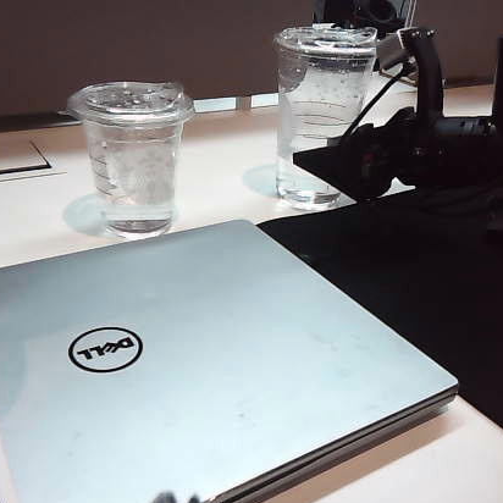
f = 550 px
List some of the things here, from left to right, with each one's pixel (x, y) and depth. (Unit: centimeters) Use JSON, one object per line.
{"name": "clear plastic cup", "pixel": [133, 130], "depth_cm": 41.1}
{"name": "clear plastic cup", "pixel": [324, 75], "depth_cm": 46.4}

